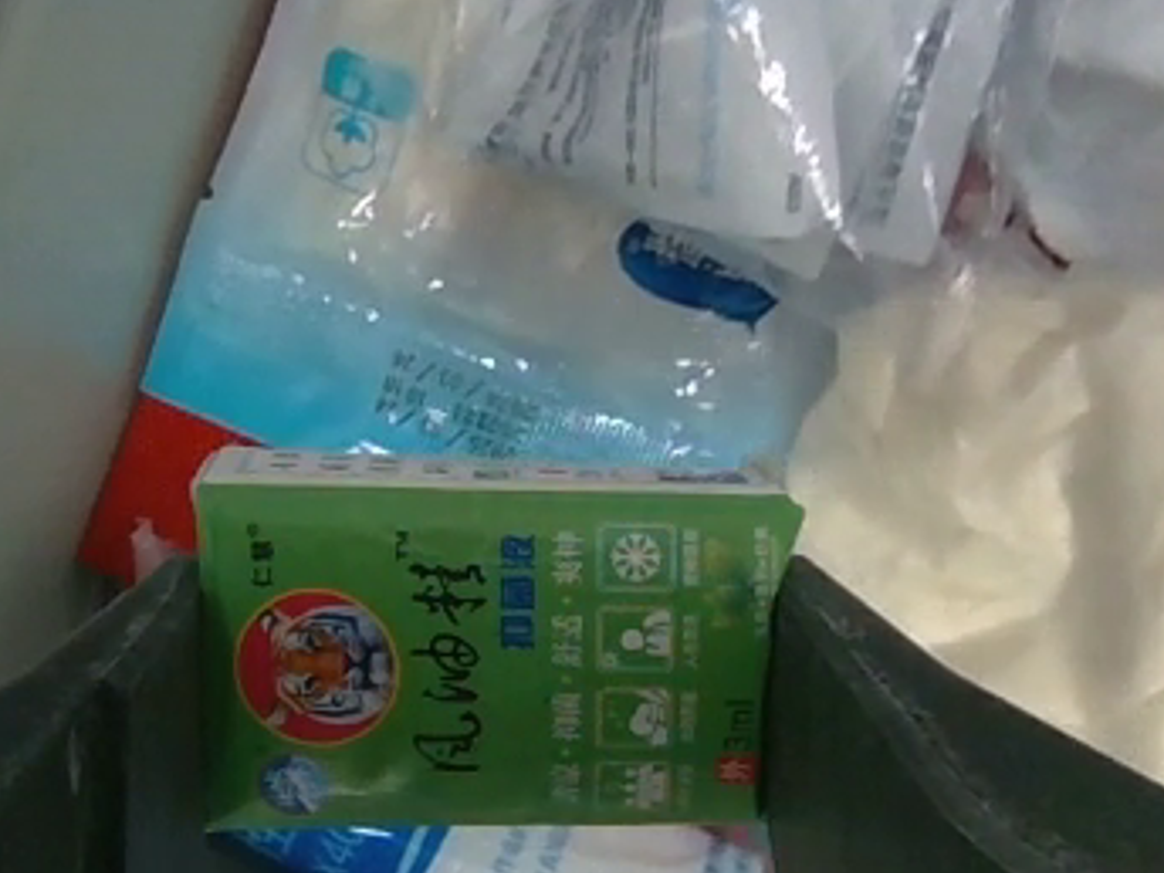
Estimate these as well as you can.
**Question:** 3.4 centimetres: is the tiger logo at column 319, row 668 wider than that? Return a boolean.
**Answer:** False

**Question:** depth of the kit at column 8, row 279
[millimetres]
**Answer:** About 168 millimetres

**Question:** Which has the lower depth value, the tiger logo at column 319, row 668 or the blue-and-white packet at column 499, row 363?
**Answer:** The tiger logo

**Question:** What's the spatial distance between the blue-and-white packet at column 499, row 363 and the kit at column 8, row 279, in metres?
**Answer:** About 0.064 metres

